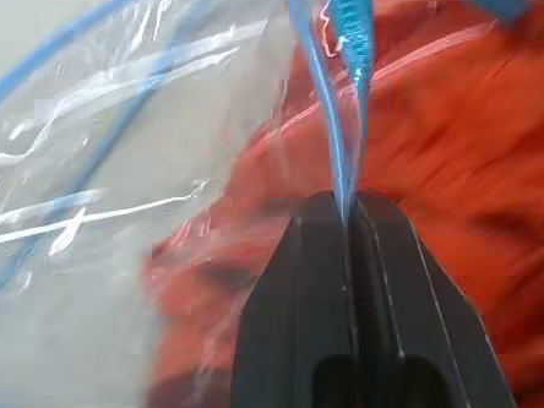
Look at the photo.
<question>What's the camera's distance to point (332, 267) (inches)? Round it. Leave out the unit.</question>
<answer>3</answer>
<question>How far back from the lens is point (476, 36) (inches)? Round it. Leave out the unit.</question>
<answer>6</answer>
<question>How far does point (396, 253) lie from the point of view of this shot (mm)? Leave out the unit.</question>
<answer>70</answer>
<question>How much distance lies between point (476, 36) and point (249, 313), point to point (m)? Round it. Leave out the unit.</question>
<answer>0.13</answer>
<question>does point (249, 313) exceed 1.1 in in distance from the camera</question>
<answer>Yes</answer>
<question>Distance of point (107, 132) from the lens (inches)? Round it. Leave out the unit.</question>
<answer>9</answer>
